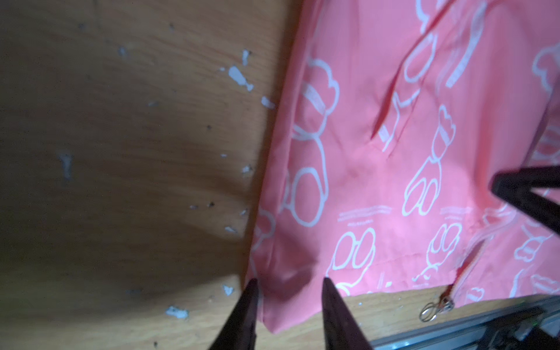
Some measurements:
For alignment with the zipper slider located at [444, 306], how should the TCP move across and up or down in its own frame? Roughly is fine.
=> To line the gripper up with the zipper slider located at [444, 306] in its own frame, it should move 0.17 meters right and 0.12 meters down.
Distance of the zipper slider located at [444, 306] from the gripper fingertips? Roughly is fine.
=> About 0.22 meters from the zipper slider located at [444, 306].
